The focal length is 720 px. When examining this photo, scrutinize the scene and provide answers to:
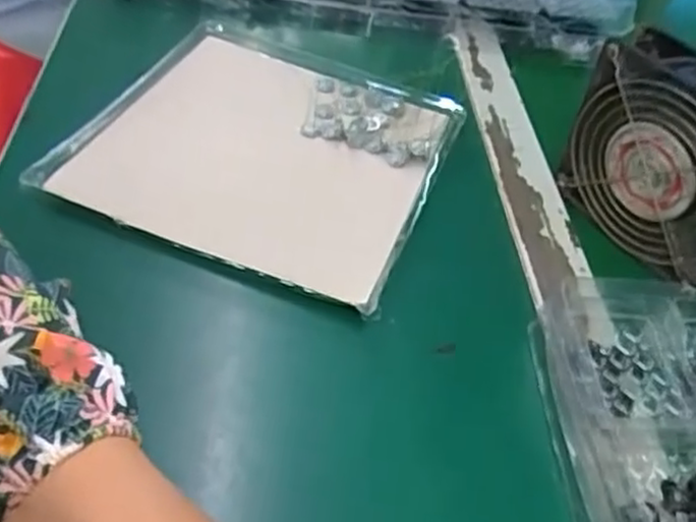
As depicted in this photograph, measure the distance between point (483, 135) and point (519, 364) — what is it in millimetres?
194

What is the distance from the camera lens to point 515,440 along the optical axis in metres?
0.345

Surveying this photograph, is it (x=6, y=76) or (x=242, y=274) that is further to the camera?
(x=6, y=76)

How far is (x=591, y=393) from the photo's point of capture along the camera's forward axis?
1.129ft

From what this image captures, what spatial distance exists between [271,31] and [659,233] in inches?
13.43

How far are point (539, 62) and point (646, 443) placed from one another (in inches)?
14.87

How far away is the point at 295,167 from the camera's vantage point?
47.7cm

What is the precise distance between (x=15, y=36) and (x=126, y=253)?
80.0 centimetres

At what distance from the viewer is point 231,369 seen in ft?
1.303

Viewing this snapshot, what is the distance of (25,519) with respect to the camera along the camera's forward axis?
0.774 ft

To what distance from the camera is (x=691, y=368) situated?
362 mm

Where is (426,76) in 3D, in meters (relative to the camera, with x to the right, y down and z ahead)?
(0.058, -0.134, 0.510)

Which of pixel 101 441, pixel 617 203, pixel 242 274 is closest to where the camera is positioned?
pixel 101 441

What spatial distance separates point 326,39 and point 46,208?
276 mm

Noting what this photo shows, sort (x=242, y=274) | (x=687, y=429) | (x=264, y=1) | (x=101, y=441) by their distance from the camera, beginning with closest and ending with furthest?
(x=101, y=441), (x=687, y=429), (x=242, y=274), (x=264, y=1)

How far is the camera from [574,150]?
459 mm

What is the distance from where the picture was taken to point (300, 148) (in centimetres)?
47.1

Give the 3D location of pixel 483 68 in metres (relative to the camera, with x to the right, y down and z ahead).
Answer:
(0.111, -0.157, 0.568)

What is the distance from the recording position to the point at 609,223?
0.461 metres

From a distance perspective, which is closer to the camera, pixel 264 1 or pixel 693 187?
pixel 693 187

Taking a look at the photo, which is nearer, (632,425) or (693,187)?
(632,425)

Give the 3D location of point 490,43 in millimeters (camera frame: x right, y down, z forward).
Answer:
(122, -185, 591)

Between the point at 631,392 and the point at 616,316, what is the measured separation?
4.3 centimetres
